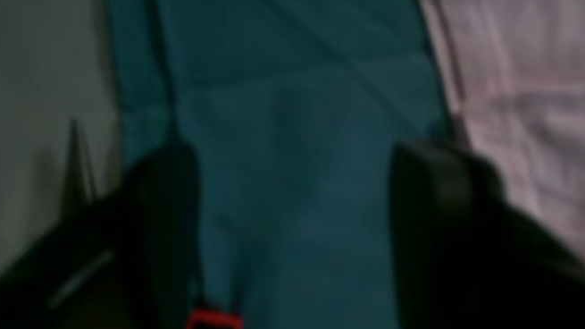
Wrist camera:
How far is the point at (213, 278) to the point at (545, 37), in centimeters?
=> Around 22.5 centimeters.
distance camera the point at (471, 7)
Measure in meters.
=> Estimated at 0.279 meters.
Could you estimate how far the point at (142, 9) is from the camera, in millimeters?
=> Around 296 millimeters.
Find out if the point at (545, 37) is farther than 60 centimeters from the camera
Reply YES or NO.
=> NO
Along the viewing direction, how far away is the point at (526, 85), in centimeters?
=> Roughly 26.6 centimeters.
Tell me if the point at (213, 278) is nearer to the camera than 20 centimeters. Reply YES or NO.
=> NO
